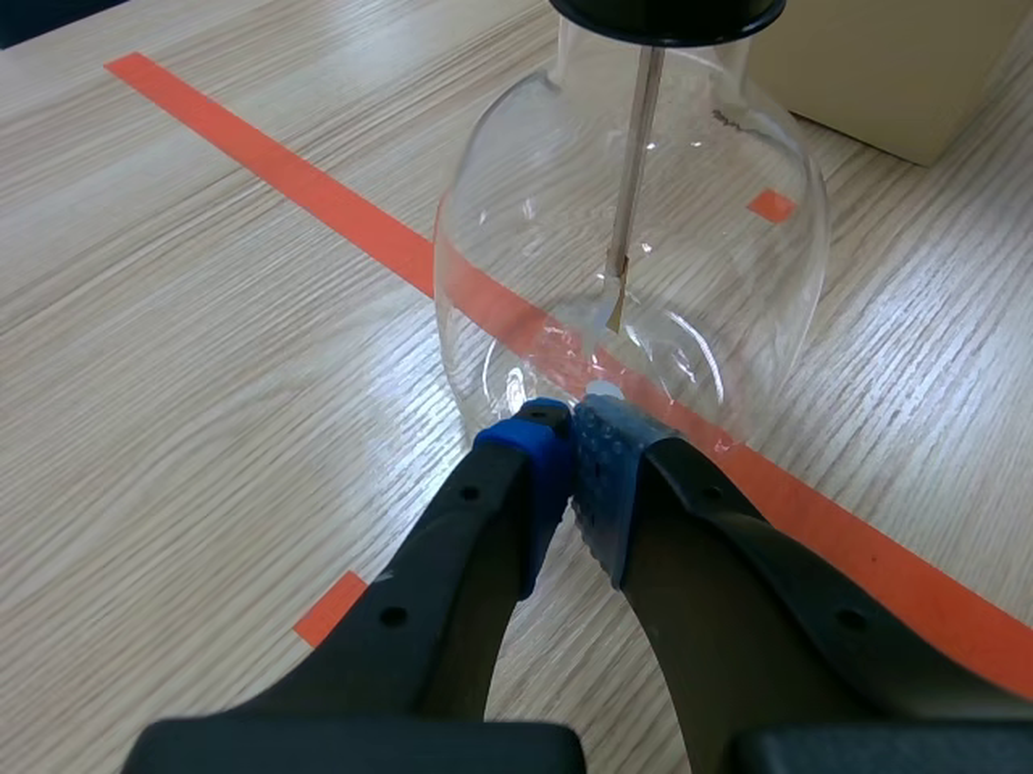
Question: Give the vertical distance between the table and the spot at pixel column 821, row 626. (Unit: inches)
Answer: approximately 3.7 inches

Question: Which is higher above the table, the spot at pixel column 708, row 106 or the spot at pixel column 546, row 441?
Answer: the spot at pixel column 708, row 106

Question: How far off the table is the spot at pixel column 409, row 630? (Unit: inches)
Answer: approximately 3.8 inches

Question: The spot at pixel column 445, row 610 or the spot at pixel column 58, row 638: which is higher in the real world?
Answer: the spot at pixel column 445, row 610

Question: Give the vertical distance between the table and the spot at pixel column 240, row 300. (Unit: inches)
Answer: approximately 0.0 inches

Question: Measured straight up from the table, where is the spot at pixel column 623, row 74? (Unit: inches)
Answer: approximately 4.2 inches

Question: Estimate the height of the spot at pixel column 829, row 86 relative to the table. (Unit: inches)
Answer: approximately 0.7 inches

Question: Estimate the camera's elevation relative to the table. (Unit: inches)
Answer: approximately 6.4 inches

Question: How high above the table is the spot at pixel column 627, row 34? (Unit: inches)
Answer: approximately 4.5 inches

